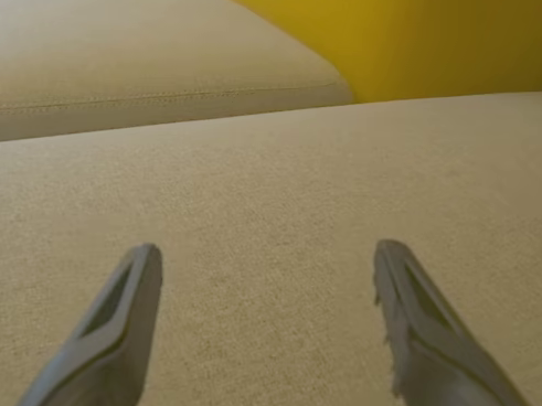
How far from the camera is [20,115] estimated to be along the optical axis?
22.51 inches

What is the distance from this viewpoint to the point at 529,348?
10.32 inches

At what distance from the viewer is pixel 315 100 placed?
0.739 meters

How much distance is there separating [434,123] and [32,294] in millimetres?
384

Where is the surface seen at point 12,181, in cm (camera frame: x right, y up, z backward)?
(-16.9, 1.4, -35.0)

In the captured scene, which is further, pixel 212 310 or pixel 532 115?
pixel 532 115

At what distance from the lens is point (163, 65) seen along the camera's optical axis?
666 mm

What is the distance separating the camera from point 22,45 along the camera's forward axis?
0.663 m

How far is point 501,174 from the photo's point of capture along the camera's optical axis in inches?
16.16

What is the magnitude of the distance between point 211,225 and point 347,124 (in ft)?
0.702

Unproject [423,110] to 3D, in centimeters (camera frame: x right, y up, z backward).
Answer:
(15.2, 9.2, -54.2)

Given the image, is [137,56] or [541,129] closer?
[541,129]

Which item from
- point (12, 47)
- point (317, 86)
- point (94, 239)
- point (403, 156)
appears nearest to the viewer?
point (94, 239)

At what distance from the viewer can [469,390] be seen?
0.071m

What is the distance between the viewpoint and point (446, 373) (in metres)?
0.075

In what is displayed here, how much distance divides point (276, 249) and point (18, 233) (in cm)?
14.4

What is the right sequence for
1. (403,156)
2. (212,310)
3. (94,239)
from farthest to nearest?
(403,156) > (94,239) > (212,310)

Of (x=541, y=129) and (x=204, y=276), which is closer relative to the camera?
(x=204, y=276)

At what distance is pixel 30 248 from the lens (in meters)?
0.286

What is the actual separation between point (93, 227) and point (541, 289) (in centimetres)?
25.4

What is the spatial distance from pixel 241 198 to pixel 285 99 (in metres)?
0.388

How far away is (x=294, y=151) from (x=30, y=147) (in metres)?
0.201

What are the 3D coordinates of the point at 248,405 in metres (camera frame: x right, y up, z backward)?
(-0.009, -0.082, -0.217)
